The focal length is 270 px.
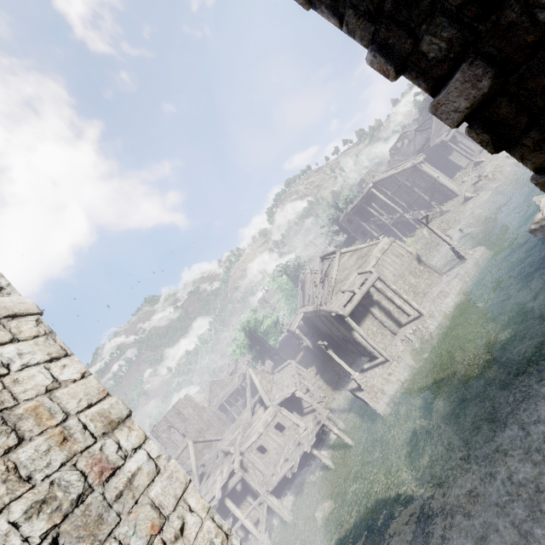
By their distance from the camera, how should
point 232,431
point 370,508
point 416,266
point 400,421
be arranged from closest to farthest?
point 370,508
point 400,421
point 416,266
point 232,431

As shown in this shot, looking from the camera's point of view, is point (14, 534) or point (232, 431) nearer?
point (14, 534)

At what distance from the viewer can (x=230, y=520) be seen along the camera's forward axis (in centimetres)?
2123

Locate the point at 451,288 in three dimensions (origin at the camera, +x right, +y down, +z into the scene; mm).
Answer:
(14194, 1247, 21578)

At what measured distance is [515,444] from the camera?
34.2 feet

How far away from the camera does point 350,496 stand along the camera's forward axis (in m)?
16.4

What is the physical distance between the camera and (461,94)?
2477 millimetres

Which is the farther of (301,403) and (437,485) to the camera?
(301,403)

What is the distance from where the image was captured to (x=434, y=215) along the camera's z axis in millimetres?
34219

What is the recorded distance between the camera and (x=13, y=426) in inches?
87.9

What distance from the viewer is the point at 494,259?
2102 centimetres

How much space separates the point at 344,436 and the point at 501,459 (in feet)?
37.4

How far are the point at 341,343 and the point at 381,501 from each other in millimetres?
15547

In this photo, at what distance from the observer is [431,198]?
35.6m

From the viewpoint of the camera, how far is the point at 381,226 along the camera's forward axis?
4069cm

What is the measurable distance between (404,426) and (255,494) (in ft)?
46.3

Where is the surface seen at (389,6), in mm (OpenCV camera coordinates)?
(1026, -2333, 2389)

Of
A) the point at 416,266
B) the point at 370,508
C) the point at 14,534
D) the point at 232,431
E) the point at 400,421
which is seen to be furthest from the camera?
the point at 232,431

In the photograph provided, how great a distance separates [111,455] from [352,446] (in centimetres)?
2144

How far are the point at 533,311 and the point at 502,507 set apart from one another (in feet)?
32.2

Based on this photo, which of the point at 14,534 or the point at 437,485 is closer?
the point at 14,534

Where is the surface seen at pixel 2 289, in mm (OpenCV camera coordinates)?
(-3157, 204, 3182)

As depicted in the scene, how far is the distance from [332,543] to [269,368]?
46.8 metres
